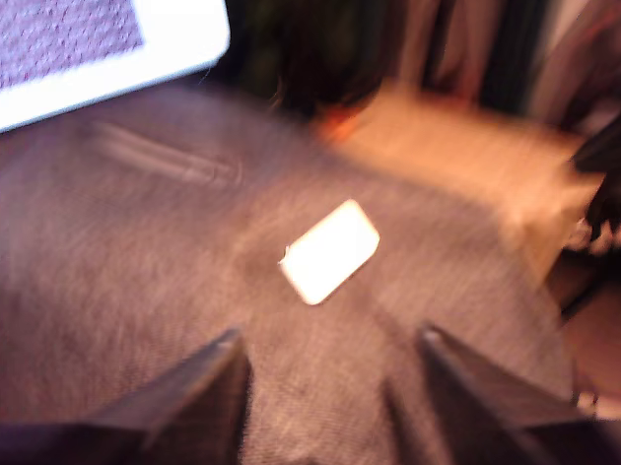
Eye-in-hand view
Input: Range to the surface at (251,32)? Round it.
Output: around 67 centimeters
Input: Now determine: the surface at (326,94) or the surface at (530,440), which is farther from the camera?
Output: the surface at (326,94)
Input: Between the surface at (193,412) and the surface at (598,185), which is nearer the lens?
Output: the surface at (193,412)
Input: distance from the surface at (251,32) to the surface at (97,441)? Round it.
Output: around 70 centimeters
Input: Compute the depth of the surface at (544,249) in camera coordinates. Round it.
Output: around 53 centimeters
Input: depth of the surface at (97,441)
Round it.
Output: around 6 centimeters
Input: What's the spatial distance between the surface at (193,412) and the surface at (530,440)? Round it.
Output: around 6 centimeters
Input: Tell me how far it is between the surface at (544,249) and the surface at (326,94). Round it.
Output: around 43 centimeters
